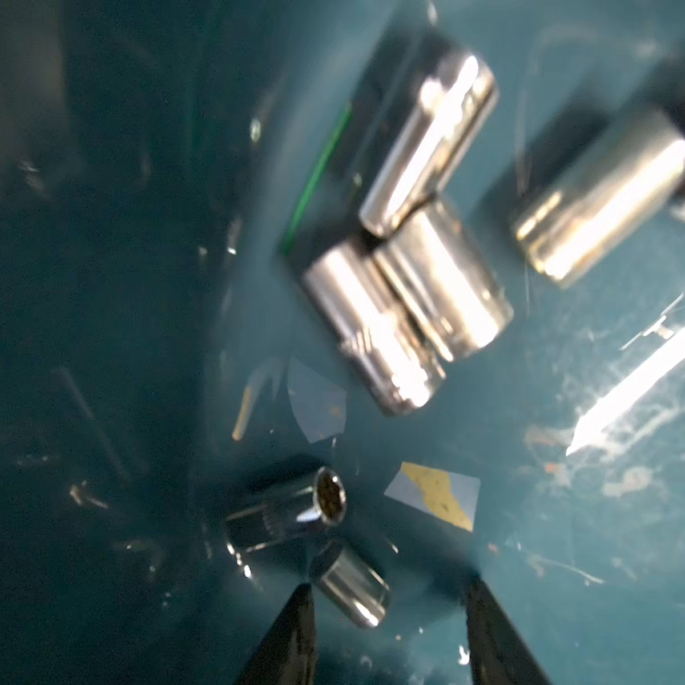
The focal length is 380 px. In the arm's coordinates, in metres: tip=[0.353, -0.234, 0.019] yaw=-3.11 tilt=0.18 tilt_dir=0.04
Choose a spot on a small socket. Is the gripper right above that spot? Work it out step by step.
Small socket: pixel (350, 583)
Where the gripper would land: (393, 572)
Offset right in the picture: about -0.009 m
Offset up in the picture: about 0.004 m
Picture right, in the arm's axes = (cos(yaw), sin(yaw)) = (cos(-3.11), sin(-3.11)) = (-1.000, -0.032)
Picture up, in the arm's axes = (-sin(yaw), cos(yaw)) = (0.032, -1.000)
Move = offset right * picture right + offset up * picture up = -0.009 * (-1.000, -0.032) + 0.004 * (0.032, -1.000) = (0.009, -0.004) m
Goal = tip + move = (0.353, -0.234) + (0.009, -0.004) = (0.362, -0.238) m
Length of the move = sqrt(0.009^2 + (-0.004)^2) = 0.010 m
Lined up (within 0.02 m)? 0.010 < 0.02, so yes
